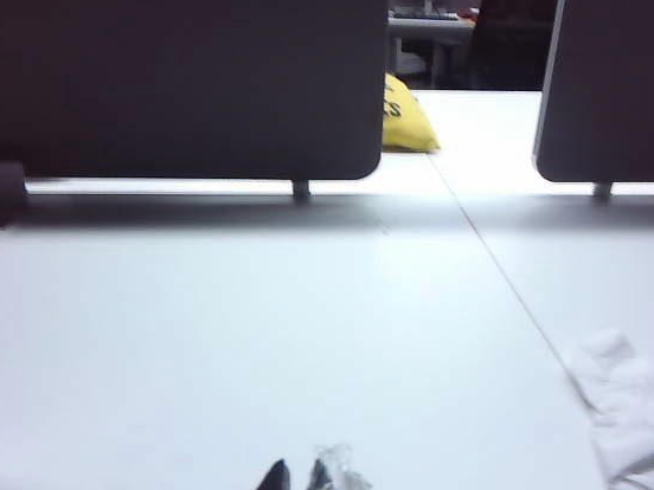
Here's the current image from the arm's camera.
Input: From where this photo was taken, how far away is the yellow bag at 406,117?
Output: 90.6 cm
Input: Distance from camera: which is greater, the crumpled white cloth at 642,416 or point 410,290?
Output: point 410,290
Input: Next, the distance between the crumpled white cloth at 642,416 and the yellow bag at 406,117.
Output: 66.3 cm
